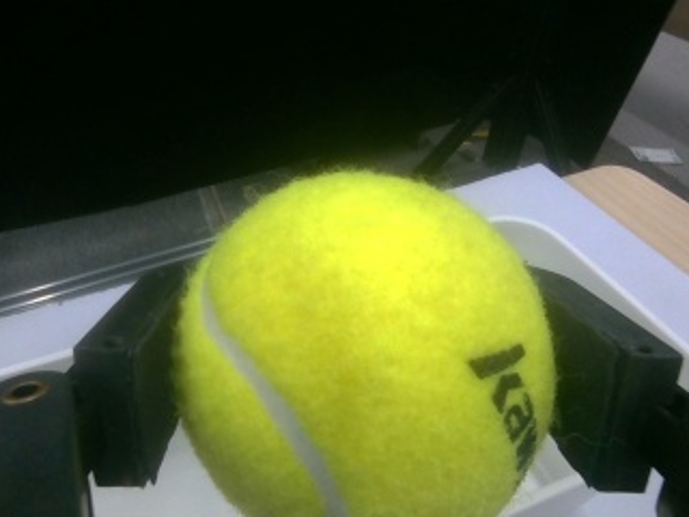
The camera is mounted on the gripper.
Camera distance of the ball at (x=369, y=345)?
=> 0.059 m
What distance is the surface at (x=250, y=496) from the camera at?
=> 0.066 m
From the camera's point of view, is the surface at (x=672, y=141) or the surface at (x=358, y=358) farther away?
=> the surface at (x=672, y=141)
